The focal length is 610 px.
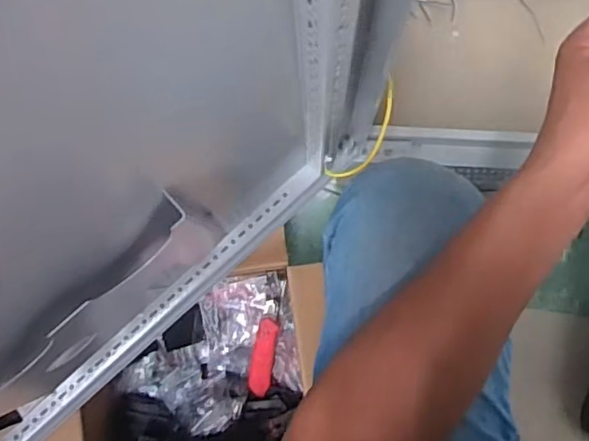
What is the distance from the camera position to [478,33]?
0.955 m

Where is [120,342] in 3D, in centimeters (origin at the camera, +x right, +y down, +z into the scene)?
(-18.1, 12.8, 64.8)

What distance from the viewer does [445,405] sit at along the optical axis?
0.392 meters

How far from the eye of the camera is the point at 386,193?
44.3cm

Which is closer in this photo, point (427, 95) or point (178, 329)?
point (178, 329)

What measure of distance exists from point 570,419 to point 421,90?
0.557 m

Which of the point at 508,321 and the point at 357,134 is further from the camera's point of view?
the point at 357,134

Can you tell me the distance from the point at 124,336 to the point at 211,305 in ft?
0.660

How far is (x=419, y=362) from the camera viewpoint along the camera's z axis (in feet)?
1.255

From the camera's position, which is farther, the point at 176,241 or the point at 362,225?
the point at 176,241

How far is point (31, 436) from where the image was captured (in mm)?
654

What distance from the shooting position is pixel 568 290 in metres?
0.901

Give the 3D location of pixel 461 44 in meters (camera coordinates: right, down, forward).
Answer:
(0.267, -0.283, 0.962)

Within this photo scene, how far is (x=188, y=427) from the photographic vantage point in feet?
2.687

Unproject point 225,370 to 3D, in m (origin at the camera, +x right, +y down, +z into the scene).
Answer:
(-0.096, 0.208, 0.852)

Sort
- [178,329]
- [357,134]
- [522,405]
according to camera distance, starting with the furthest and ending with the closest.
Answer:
[522,405] → [178,329] → [357,134]

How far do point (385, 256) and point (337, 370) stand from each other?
0.292ft

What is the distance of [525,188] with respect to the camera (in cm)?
35.7

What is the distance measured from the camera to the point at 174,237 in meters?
0.605

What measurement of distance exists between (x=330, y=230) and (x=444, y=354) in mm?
145

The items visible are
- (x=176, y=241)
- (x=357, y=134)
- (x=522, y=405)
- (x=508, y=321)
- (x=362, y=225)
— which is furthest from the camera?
(x=522, y=405)

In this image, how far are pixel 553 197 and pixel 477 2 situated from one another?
68.5cm
